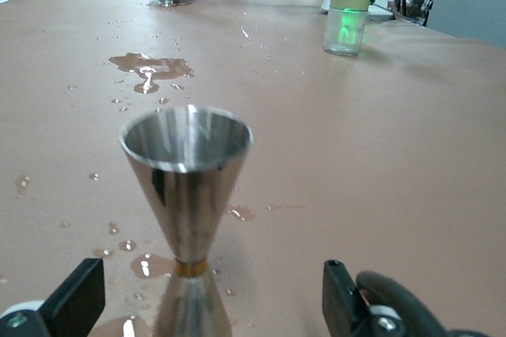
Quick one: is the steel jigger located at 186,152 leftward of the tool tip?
yes
